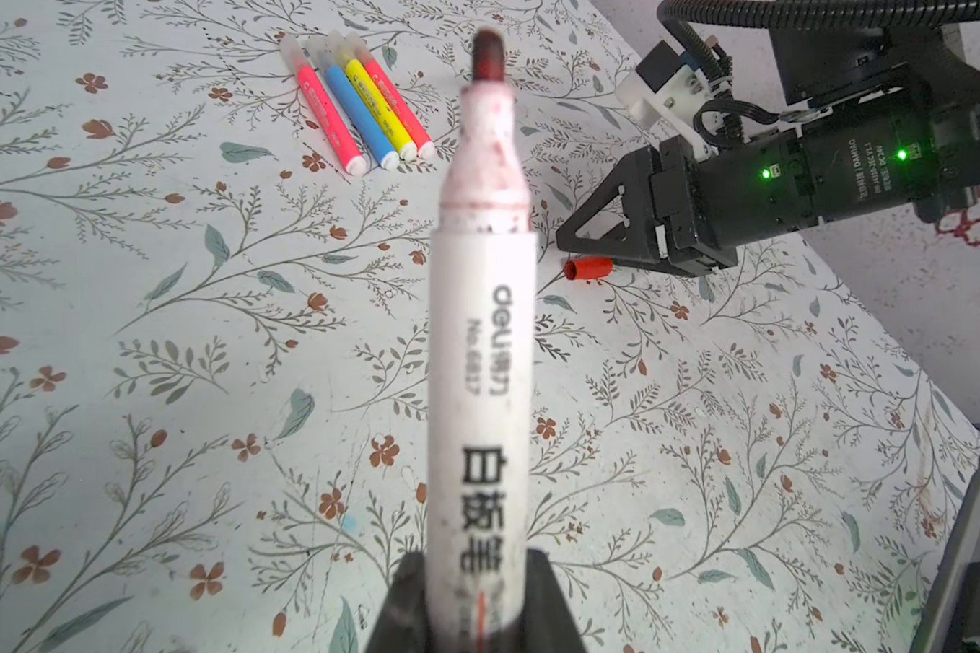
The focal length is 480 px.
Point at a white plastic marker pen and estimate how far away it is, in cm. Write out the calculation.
Location: (483, 238)
Opposite edges: (428, 383), (531, 386)
Apparent span = √((531 − 428)² + (386 − 383)²) = 103 px
Real span ≈ 1.4 cm
Distance from the camera = focal length × real span ÷ apparent span = 480 × 1.4 ÷ 103 = 6.5 cm
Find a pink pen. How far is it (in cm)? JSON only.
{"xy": [348, 154], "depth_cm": 34.9}
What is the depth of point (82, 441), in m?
0.22
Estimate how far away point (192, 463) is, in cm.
23.0
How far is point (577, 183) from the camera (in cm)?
45.4
